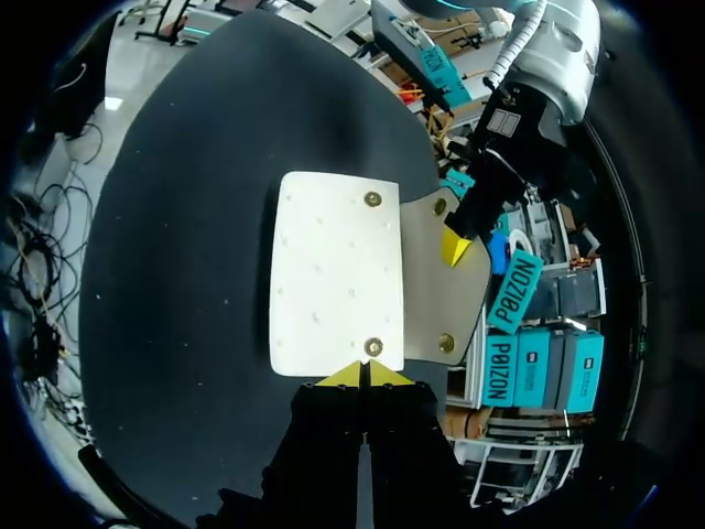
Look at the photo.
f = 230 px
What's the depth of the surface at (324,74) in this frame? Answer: 33.5 centimeters
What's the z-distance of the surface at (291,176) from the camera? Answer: 21.9 centimeters
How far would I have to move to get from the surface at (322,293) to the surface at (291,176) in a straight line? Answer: 12.5 centimeters
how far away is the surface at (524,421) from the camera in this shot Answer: 180.9 centimeters
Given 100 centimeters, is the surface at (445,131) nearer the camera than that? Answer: no
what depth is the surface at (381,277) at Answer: 22.7 centimeters
